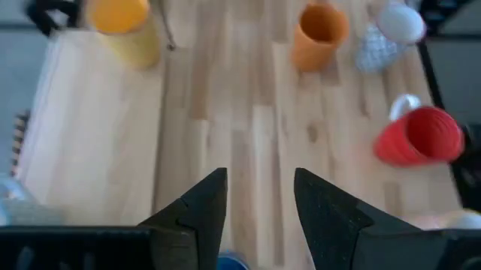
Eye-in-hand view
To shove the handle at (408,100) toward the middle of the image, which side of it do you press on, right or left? right
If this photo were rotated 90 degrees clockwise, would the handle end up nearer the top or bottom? bottom
